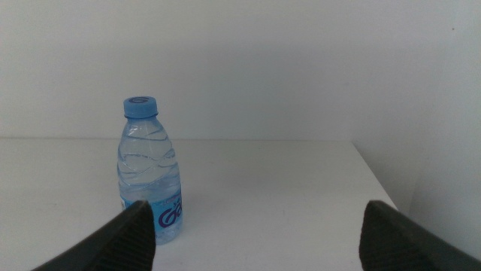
Operator: How much further along its pointing direction must the tool tip go to reach the level of the bottle seen at [147, 166], in millimeters? Digits only.
Robot: 211
Operator: Does aligning the hand with the bottle seen at [147, 166] involve moving right?
Robot: no
